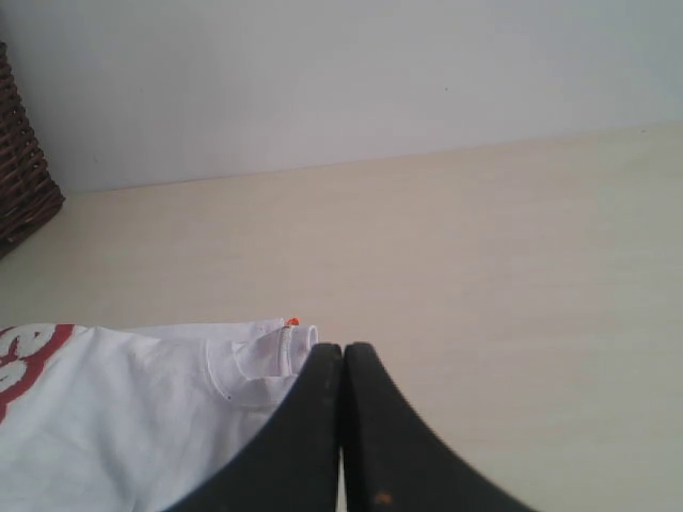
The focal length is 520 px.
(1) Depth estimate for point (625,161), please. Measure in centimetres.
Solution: 58.7 cm, roughly.
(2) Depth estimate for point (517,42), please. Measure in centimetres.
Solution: 58.5 cm, roughly.
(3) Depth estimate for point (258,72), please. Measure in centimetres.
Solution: 59.9 cm, roughly.
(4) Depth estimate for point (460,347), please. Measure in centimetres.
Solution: 38.2 cm, roughly.
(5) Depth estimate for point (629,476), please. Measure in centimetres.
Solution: 29.2 cm, roughly.
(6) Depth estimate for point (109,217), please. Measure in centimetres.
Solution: 61.5 cm, roughly.
